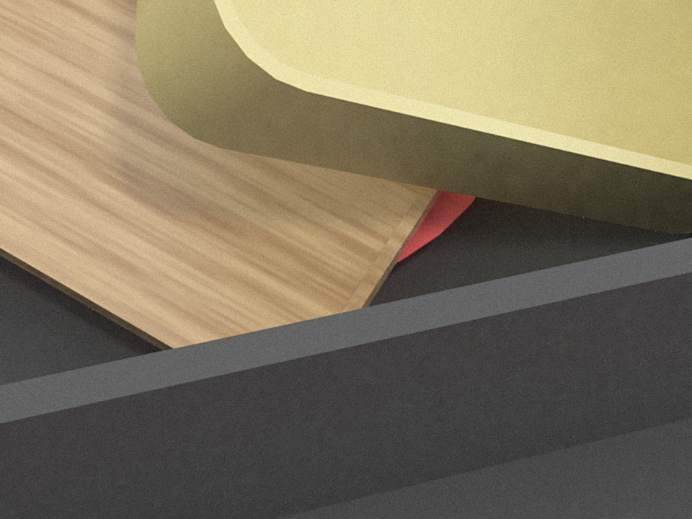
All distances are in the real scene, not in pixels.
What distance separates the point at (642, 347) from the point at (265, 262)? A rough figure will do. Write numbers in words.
Seventeen centimetres.
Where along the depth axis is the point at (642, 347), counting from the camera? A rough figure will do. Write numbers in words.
Thirty-six centimetres.
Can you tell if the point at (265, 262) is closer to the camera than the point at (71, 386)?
No.
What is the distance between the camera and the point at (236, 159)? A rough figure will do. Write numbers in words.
Forty-eight centimetres.
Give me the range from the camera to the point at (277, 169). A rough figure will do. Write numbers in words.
Forty-eight centimetres.
